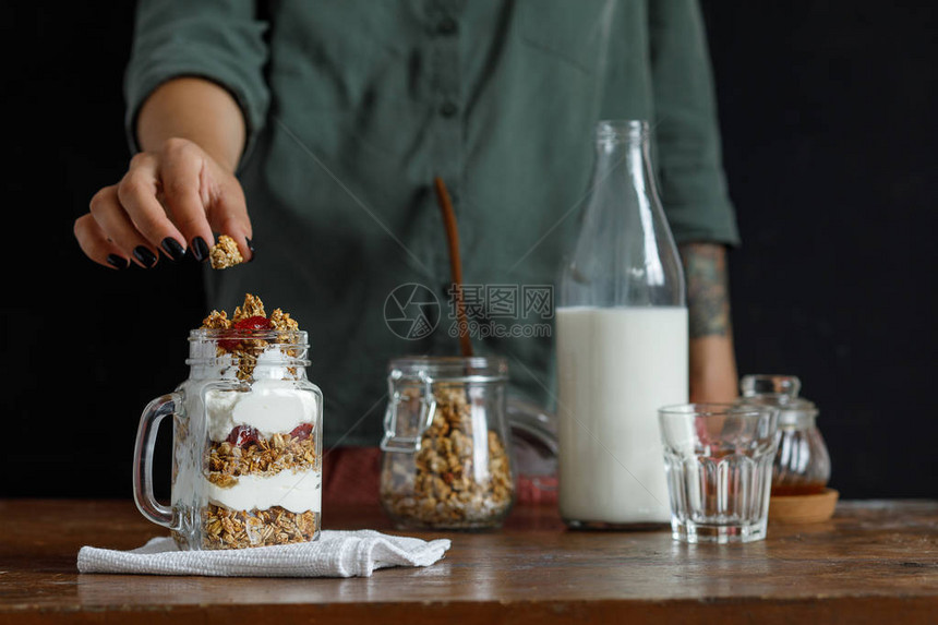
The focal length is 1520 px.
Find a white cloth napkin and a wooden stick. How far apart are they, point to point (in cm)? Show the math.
White cloth napkin: at (272, 560), depth ≈ 83.9 cm
Wooden stick: at (455, 263), depth ≈ 111.8 cm
Difference in the image plane ≈ 19.9 cm
Depth difference = 111.8 - 83.9 = 27.9 cm
Straight-line distance = √(difference in the image plane² + depth difference²) = √(19.9² + 27.9²) = 34.3 cm
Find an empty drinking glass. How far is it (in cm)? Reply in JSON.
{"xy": [719, 469], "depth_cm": 98.0}
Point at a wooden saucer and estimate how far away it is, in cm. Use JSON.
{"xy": [803, 507], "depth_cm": 107.8}
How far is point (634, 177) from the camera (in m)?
1.068
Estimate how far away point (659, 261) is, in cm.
105.8
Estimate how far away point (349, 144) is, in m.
1.388
